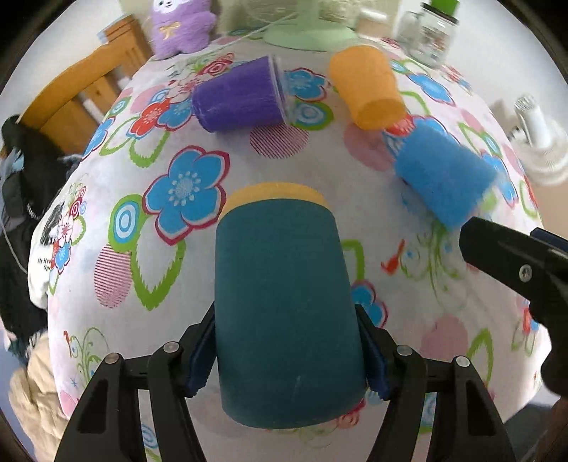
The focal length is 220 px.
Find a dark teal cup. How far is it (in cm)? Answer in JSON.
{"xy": [284, 308], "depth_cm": 8.0}
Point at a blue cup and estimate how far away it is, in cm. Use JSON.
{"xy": [443, 178], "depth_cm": 11.4}
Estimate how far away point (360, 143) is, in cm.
17.7
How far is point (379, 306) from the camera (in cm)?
13.9
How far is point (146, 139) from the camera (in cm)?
19.1
